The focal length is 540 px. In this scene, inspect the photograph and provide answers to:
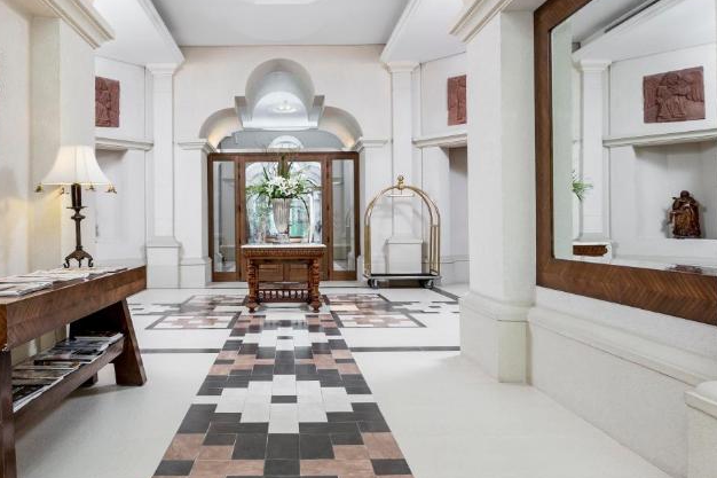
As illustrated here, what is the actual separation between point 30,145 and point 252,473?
2796 mm

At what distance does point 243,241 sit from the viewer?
1040 cm

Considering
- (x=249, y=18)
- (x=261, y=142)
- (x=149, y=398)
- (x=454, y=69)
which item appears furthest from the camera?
(x=261, y=142)

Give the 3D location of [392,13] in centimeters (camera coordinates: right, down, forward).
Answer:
(49, -346, 817)

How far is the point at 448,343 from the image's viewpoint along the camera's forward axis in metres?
5.32

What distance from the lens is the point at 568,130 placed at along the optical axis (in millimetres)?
3749

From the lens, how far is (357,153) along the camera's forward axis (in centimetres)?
1049

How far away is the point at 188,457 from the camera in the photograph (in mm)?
2599

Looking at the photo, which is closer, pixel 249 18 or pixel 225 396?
pixel 225 396

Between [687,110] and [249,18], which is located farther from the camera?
[249,18]

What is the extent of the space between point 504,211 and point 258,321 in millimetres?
3240

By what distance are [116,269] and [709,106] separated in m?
3.14

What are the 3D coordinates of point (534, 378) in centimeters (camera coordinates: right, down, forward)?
(117, 94, 402)

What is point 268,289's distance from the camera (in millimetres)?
7289

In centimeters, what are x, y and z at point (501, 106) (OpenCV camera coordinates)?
(101, -98, 406)

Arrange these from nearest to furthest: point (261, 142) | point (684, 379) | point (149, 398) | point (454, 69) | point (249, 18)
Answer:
point (684, 379) → point (149, 398) → point (249, 18) → point (454, 69) → point (261, 142)

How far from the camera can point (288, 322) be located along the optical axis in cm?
614

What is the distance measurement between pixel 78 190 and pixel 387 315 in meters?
4.15

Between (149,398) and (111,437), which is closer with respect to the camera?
(111,437)

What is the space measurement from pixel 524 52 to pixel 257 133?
1258 cm

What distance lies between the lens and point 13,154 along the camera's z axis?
335 cm

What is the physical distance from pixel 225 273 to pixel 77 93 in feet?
21.9

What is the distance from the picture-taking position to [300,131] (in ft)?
51.4
